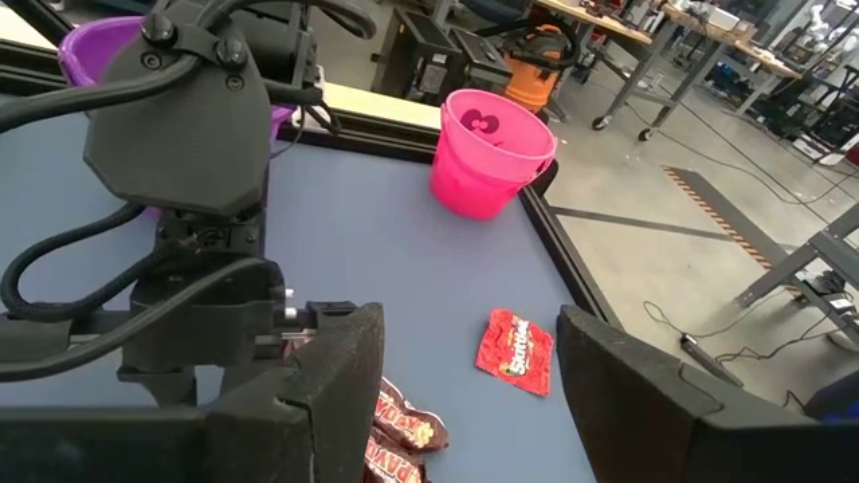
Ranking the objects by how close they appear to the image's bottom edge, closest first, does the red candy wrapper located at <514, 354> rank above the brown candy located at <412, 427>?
no
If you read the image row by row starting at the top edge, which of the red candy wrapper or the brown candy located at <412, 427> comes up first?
the red candy wrapper
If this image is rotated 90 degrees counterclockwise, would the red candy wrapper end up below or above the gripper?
above
